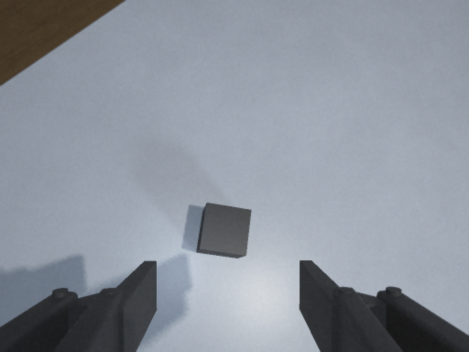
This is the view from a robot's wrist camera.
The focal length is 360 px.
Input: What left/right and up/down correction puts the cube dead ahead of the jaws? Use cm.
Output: 0.3 to the left, 0.4 up
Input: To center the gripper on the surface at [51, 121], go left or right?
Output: left
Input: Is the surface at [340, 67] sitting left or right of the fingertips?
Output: right
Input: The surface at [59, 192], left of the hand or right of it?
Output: left
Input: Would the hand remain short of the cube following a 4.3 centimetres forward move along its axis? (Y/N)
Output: Y
